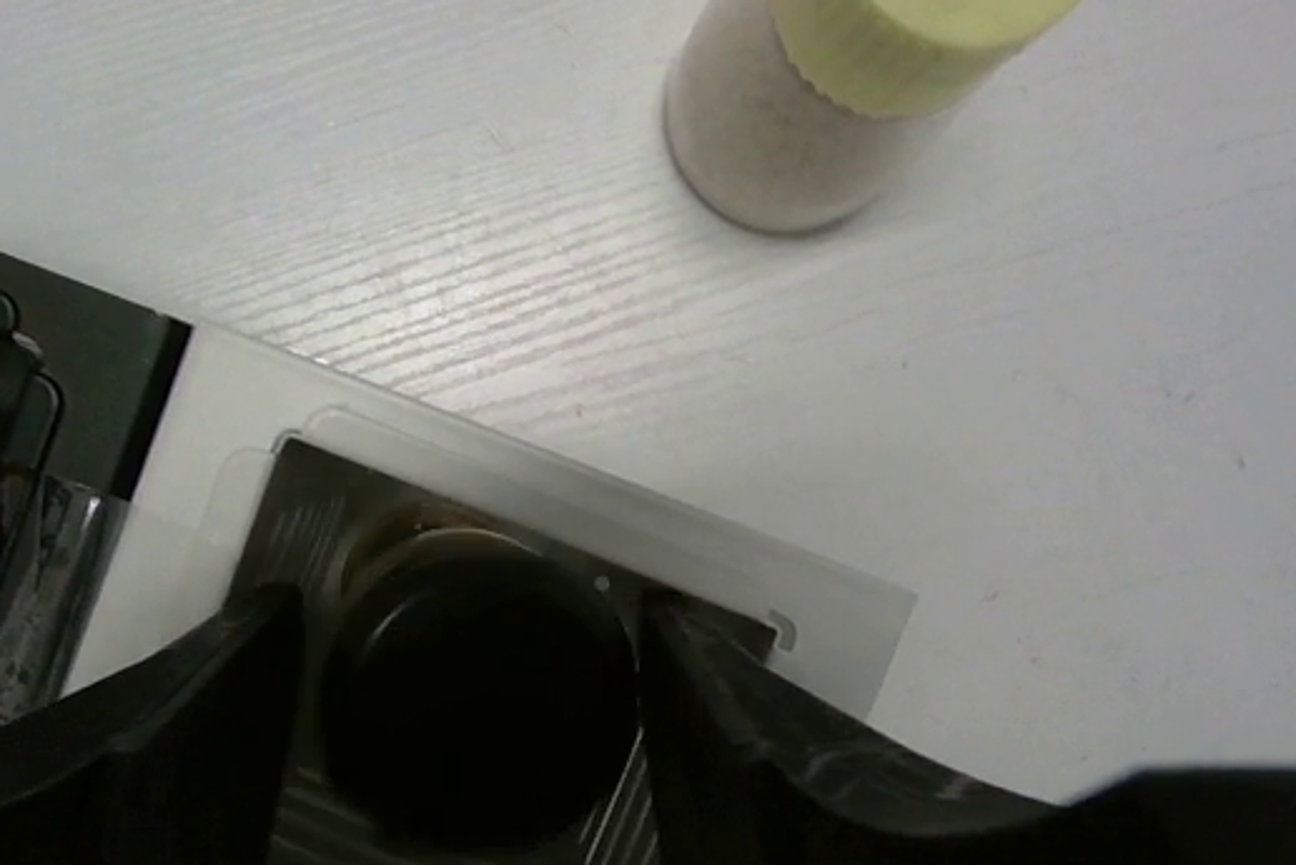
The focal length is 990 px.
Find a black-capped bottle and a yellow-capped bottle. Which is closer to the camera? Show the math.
Black-capped bottle: pixel (472, 700), depth ≈ 12.2 cm
Yellow-capped bottle: pixel (873, 36), depth ≈ 16.1 cm
Comparison: 12.2 < 16.1
Closer: black-capped bottle
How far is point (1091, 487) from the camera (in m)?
0.266
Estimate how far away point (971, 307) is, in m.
0.263
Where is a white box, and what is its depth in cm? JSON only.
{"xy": [823, 613], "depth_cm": 13.5}
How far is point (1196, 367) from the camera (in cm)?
26.5
